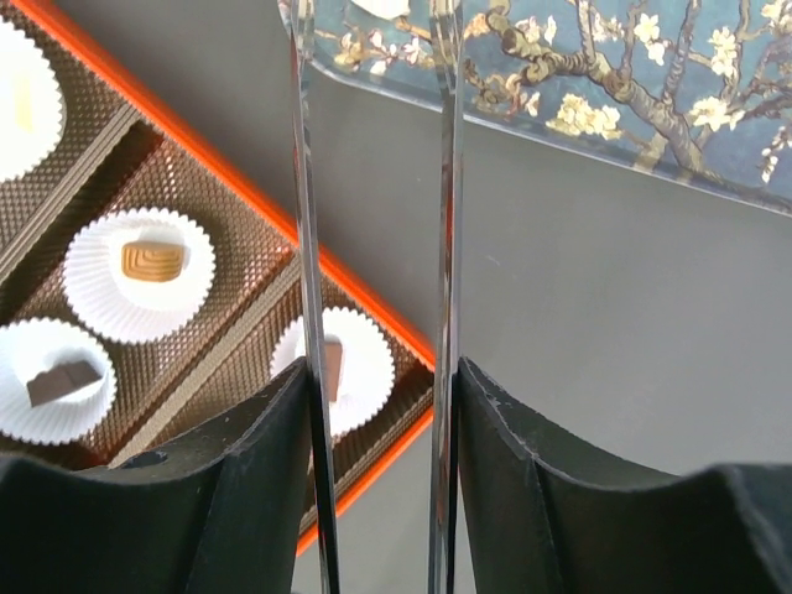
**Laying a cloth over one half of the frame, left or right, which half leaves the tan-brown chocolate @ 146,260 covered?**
Left

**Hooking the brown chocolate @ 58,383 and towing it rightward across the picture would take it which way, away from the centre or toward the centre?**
Toward the centre

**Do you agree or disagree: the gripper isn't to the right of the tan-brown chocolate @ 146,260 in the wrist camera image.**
Disagree

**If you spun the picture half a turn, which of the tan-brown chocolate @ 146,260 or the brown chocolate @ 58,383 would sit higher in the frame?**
The brown chocolate

